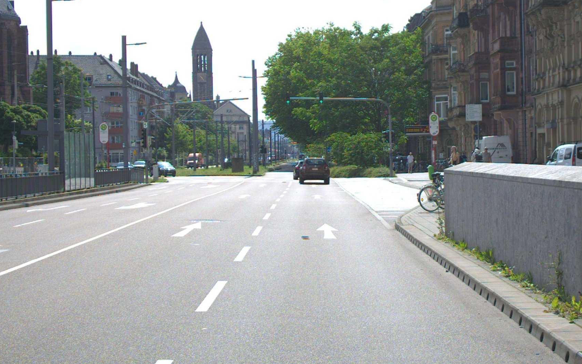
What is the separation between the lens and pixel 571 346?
912 cm

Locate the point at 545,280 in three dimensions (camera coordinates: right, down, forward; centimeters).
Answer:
(283, 109, 1309)

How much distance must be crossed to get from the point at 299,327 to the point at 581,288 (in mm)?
2785

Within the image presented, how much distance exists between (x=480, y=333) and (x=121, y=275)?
638cm

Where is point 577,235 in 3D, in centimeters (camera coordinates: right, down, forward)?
(280, 52, 1146)

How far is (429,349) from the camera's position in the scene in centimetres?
968

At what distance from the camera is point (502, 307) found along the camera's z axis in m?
12.4

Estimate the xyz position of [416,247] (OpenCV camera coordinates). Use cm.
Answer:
(226, 117, 2116)

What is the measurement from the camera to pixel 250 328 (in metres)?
10.8

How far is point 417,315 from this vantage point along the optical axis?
11.9 meters

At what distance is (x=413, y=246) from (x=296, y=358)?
11.9 metres

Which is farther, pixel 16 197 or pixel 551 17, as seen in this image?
pixel 551 17

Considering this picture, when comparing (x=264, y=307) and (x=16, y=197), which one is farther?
(x=16, y=197)

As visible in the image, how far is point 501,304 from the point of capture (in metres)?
12.7

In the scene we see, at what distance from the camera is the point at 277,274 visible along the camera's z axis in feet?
52.1

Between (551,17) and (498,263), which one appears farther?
(551,17)

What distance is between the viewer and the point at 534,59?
7248cm

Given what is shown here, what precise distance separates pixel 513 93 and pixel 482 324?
6401cm

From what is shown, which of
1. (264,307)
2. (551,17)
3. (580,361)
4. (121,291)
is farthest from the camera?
(551,17)

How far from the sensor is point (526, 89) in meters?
73.7

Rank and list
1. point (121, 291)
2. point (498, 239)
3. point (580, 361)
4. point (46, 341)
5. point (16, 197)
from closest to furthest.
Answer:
1. point (580, 361)
2. point (46, 341)
3. point (121, 291)
4. point (498, 239)
5. point (16, 197)

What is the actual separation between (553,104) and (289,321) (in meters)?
58.6

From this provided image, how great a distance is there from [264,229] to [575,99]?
126ft
